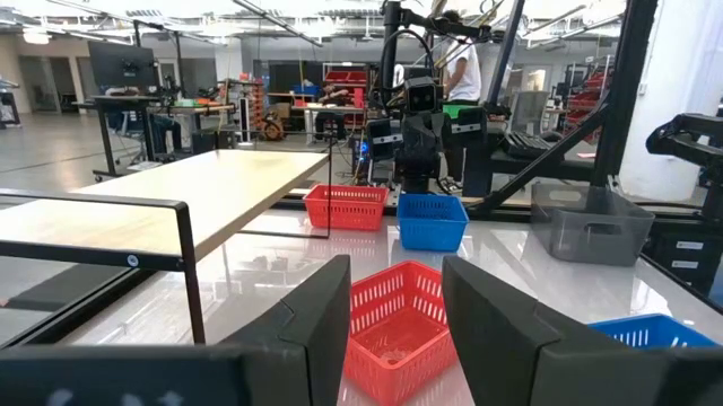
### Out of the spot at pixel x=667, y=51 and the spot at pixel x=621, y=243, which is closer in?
the spot at pixel x=621, y=243

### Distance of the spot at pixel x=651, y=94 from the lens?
approx. 2.50 m

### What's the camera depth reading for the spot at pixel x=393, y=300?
approx. 0.43 m

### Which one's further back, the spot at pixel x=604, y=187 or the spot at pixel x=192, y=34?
the spot at pixel x=192, y=34

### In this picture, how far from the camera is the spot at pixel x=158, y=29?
approx. 3.54 m

